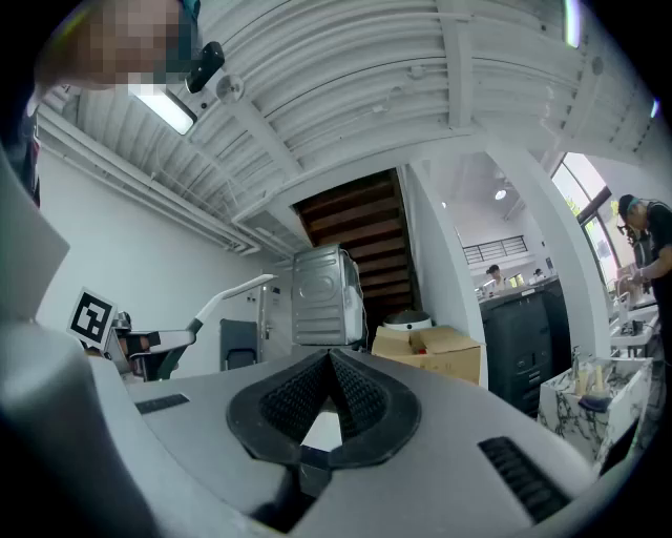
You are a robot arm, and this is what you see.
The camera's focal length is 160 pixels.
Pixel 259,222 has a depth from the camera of 2.25 m.
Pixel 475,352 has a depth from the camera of 0.53 m.
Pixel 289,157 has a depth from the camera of 1.33 m.
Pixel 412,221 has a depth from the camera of 2.01 m.
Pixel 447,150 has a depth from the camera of 1.12 m.
